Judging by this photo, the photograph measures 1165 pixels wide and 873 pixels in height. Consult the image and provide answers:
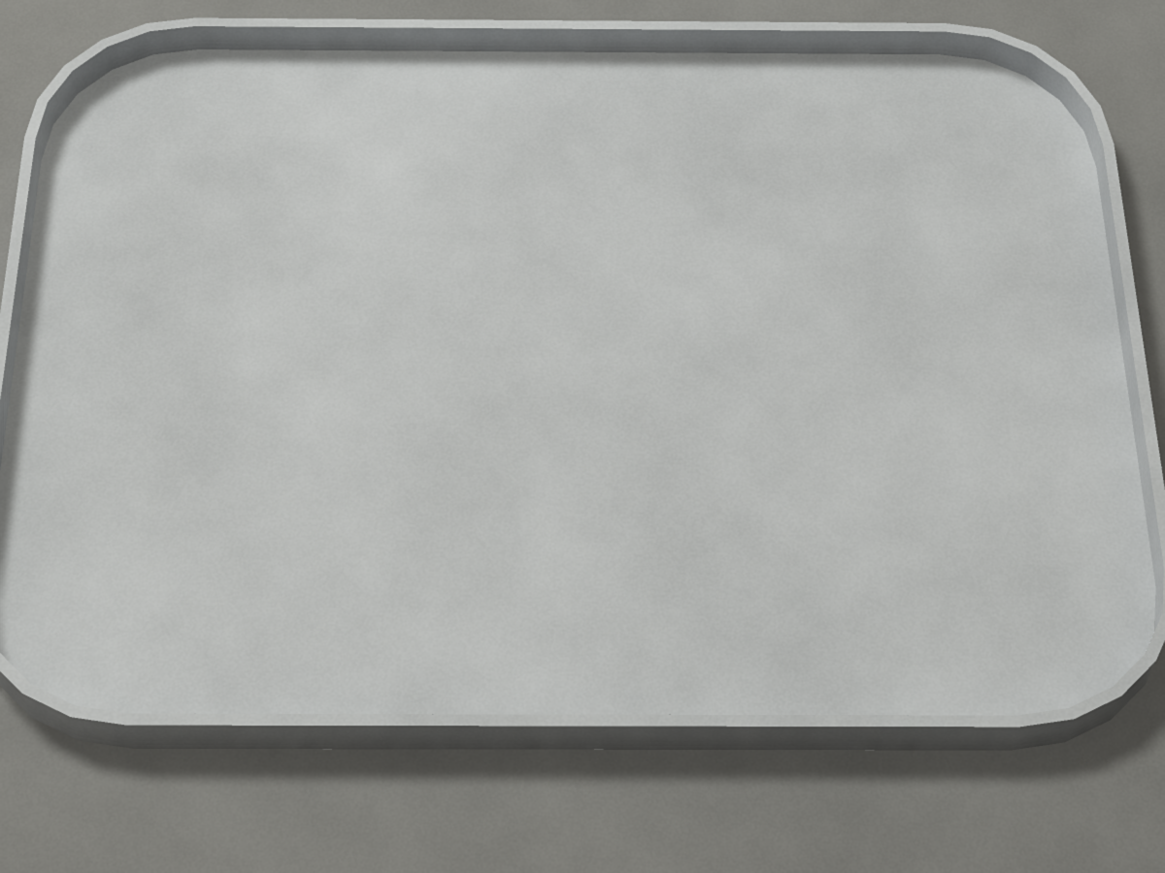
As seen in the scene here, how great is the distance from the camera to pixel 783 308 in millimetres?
667

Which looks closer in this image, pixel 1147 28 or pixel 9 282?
pixel 9 282

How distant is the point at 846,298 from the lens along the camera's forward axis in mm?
669

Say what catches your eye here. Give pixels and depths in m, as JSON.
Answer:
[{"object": "tray", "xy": [574, 391], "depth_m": 0.652}]

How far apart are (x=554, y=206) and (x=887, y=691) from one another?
0.163m

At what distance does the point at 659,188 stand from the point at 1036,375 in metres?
0.112

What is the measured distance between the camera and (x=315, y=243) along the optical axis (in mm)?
675

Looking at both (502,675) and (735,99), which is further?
(735,99)

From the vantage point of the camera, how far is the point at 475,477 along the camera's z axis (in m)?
0.638

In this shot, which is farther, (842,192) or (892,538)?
(842,192)

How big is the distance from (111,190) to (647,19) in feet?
0.515

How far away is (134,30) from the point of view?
0.700 meters

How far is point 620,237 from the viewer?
67.8cm

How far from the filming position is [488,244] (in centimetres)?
67.6

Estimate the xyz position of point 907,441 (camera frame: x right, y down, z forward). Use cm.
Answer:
(8.1, 0.1, 64.6)

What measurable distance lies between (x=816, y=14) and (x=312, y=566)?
223 millimetres

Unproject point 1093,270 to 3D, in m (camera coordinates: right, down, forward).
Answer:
(0.134, -0.044, 0.675)

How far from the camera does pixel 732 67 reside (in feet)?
2.327
